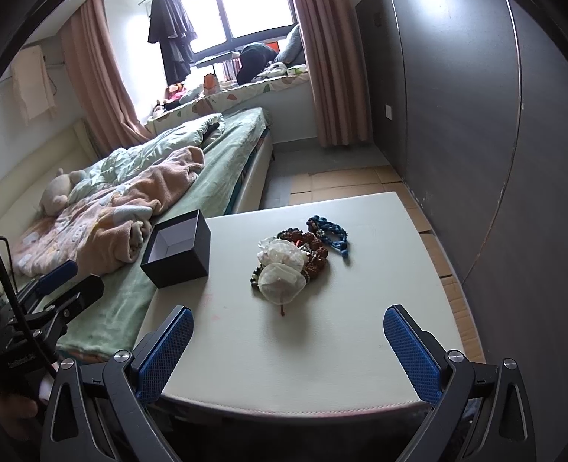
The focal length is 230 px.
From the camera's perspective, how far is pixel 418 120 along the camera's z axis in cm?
81.6

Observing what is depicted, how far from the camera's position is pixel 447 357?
57 millimetres

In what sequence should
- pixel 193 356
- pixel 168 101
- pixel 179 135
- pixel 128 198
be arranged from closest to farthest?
1. pixel 193 356
2. pixel 128 198
3. pixel 179 135
4. pixel 168 101

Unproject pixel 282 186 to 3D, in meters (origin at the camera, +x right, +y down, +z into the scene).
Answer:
(-0.012, -0.280, 1.415)

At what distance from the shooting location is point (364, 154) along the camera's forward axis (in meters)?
1.540

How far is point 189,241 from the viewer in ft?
1.379

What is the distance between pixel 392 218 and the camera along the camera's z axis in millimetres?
347

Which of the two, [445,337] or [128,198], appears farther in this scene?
[128,198]

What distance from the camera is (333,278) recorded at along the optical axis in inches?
11.52

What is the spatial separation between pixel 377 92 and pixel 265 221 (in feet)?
4.606

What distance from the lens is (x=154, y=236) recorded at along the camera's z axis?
14.94 inches

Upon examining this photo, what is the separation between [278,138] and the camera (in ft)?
5.833

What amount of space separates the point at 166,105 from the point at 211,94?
702mm

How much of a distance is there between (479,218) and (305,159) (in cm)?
131.9

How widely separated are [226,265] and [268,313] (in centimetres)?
12.0

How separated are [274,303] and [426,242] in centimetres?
81.5

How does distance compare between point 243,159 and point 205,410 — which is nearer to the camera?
point 205,410

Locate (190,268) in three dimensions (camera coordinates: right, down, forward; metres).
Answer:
(-0.144, 0.056, 0.330)

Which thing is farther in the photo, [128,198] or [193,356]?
[128,198]

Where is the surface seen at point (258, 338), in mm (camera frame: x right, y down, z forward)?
(-31, 126, 249)

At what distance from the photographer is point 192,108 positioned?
63.09 inches

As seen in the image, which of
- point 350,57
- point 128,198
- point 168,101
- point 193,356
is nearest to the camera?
point 193,356

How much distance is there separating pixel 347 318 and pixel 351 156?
1.517 m
